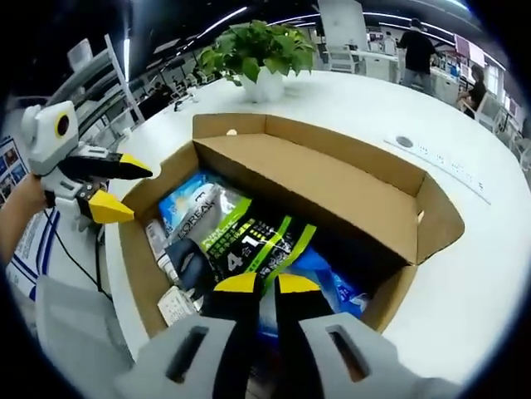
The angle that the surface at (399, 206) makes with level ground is 30°.
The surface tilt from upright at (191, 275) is 79°.
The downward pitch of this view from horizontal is 48°.
